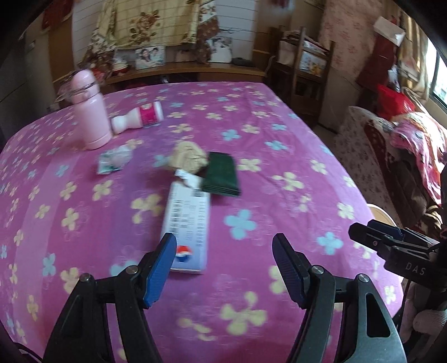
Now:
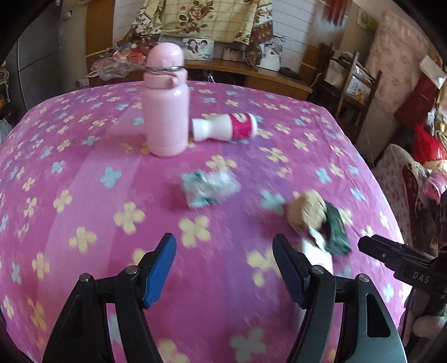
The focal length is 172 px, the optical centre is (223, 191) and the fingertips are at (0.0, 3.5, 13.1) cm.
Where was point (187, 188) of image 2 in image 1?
[98, 162]
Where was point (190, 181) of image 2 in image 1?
[100, 157]
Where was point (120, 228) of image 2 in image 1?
[62, 198]
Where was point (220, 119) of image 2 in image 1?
[131, 112]
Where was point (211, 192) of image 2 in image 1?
[110, 160]
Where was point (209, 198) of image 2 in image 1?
[112, 165]
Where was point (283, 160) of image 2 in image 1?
[187, 130]
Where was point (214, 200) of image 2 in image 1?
[116, 167]
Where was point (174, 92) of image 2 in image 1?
[90, 102]
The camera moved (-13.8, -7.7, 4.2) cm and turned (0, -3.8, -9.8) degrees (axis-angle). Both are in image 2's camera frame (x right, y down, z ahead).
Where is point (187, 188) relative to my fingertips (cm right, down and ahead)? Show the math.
In image 1: (98, 162)
Lens distortion: too large to triangulate
Depth by eye ≈ 19.8 cm
Right of the camera = (x − centre x) × depth ÷ focal length = (187 − 223) × 19.8 ÷ 172 = -4.1 cm
Down from the camera = (y − centre y) × depth ÷ focal length = (188 − 191) × 19.8 ÷ 172 = -0.3 cm
From the fingertips = (right, down, depth) − fingertips = (-4.1, -0.3, 19.8) − (0.0, 3.5, 13.1) = (-4.1, -3.8, 6.7) cm
Would the fingertips close on that exact spot? no
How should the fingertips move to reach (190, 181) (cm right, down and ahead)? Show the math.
In image 1: (100, 157)
Lens distortion: too large to triangulate
Depth by eye ≈ 20.1 cm
Right of the camera = (x − centre x) × depth ÷ focal length = (190 − 223) × 20.1 ÷ 172 = -3.9 cm
Down from the camera = (y − centre y) × depth ÷ focal length = (181 − 191) × 20.1 ÷ 172 = -1.2 cm
From the fingertips = (right, down, depth) − fingertips = (-3.9, -1.2, 20.1) − (0.0, 3.5, 13.1) = (-3.9, -4.7, 7.0) cm
Would the fingertips close on that exact spot? no
